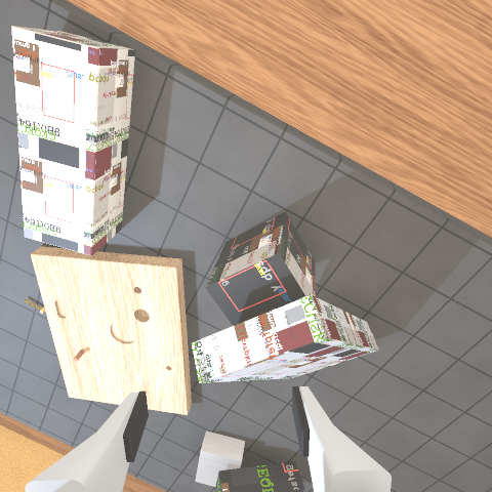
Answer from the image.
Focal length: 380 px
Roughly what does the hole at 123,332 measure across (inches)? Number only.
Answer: 1.2
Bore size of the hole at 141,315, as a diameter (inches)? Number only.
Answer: 0.7
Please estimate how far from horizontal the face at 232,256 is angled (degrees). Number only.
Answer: 90
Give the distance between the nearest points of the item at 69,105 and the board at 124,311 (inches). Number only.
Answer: 1.1
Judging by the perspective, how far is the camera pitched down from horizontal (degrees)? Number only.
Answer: 62
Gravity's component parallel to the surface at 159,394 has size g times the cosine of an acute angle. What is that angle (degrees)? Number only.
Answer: 90
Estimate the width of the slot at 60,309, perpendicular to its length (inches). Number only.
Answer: 0.4
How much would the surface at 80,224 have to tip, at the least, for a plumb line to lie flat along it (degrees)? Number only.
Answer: 90
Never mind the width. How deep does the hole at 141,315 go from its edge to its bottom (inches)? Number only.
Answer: 0.4
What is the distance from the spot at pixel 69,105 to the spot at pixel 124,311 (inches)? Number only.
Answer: 8.5
